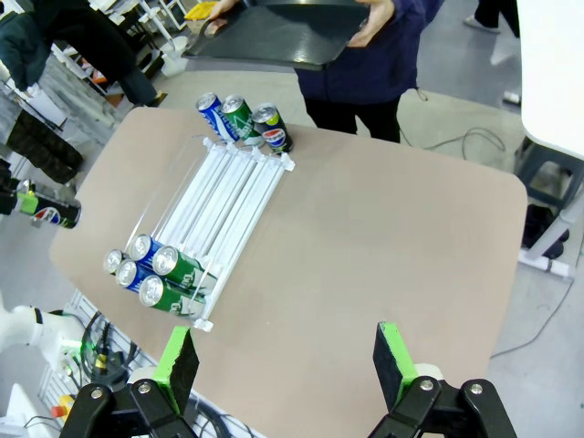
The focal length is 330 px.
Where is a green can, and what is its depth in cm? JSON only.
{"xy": [171, 264], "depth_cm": 50.7}
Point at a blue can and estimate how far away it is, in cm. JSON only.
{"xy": [130, 274], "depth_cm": 52.8}
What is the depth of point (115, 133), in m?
1.003
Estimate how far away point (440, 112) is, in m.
1.653
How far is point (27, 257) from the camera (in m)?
2.432
